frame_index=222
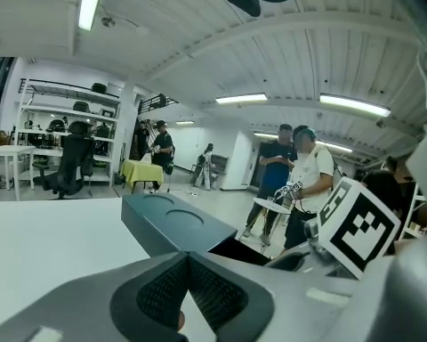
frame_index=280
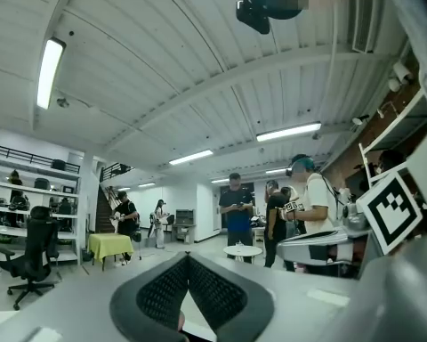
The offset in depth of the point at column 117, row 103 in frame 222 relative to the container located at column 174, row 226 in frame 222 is 2.16 meters.
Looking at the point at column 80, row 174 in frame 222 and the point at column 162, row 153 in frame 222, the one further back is the point at column 162, row 153 in frame 222.
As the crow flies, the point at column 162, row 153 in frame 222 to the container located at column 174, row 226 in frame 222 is 2.78 meters.
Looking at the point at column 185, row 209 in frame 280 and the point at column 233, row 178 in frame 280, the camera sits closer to the point at column 233, row 178 in frame 280.
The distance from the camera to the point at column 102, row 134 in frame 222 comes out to 2.19 meters.
